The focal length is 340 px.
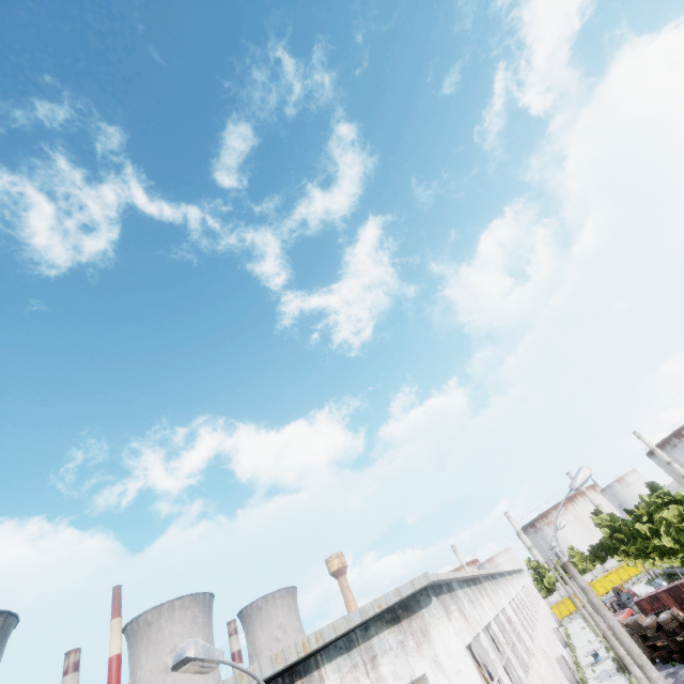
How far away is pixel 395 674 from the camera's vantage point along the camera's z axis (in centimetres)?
1115

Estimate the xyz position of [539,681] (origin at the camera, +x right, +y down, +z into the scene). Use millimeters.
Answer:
(10324, 17766, 17906)

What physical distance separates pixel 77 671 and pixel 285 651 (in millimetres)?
105905

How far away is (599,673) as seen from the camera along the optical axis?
1286 inches

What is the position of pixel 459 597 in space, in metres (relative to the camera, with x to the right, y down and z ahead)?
(5.01, 10.96, 14.64)

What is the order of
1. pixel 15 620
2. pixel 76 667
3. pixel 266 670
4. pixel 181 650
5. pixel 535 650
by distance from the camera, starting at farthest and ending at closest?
pixel 76 667, pixel 15 620, pixel 535 650, pixel 266 670, pixel 181 650

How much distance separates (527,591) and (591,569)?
47.9m

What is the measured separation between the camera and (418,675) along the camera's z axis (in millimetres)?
10891

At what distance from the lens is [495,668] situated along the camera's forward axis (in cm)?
1351

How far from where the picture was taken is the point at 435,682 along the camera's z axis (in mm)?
10641

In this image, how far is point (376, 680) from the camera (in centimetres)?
1130

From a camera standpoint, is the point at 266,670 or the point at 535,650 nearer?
the point at 266,670

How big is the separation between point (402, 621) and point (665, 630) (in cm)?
2988

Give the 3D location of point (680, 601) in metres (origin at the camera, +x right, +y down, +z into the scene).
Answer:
(29.42, 22.54, 29.75)

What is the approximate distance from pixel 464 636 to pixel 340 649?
14.5ft

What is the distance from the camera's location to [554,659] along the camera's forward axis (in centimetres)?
2727

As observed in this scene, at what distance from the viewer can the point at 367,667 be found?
38.0 ft

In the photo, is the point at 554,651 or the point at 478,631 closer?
the point at 478,631

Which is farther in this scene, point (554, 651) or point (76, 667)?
point (76, 667)

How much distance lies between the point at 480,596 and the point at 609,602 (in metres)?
47.3

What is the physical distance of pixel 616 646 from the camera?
19.8 metres

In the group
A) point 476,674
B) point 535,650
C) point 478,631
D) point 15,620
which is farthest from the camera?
point 15,620

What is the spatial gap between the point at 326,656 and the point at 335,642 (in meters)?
0.52
